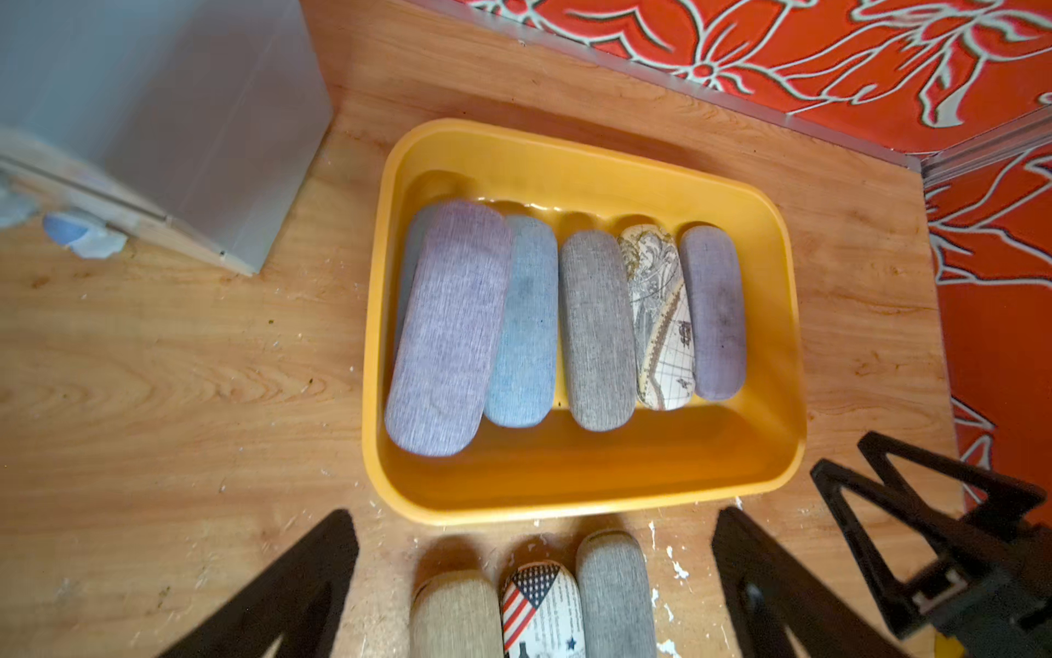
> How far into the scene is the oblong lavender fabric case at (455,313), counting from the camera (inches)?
9.6 inches.
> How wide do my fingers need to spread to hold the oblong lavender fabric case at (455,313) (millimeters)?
Probably around 61 millimeters.
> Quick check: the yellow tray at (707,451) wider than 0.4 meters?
No.
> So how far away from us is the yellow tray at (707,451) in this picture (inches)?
Maybe 13.7 inches.
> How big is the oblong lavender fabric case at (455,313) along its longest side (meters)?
It measures roughly 0.159 meters.
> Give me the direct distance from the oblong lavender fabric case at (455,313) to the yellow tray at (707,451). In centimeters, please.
Roughly 26.9 centimeters.
